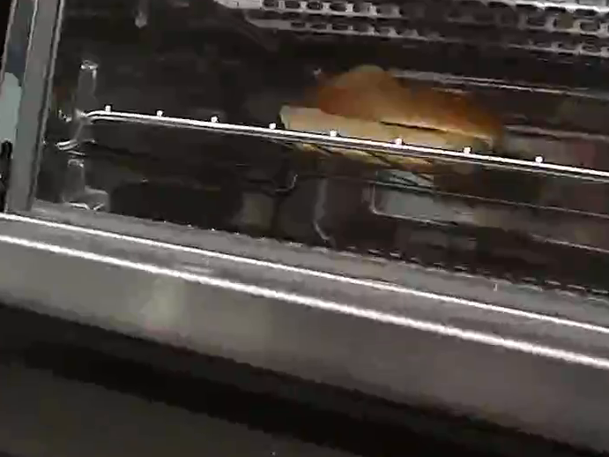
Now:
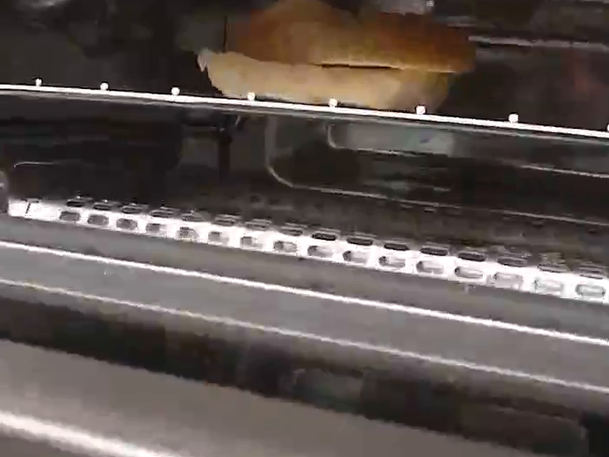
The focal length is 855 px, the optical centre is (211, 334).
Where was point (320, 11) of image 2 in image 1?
[382, 82]
